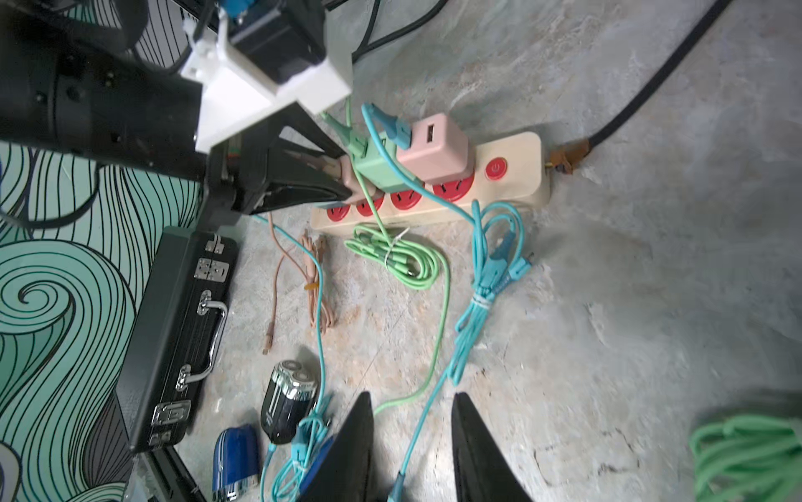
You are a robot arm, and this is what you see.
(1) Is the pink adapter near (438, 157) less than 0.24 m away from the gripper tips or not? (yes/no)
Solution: yes
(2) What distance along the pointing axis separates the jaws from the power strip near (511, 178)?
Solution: 5.5 in ahead.
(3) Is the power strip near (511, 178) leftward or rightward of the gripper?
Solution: Right, I think.
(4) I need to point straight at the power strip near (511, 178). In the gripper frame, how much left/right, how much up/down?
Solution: Move the gripper 2.8 in to the right and 1.5 in up.
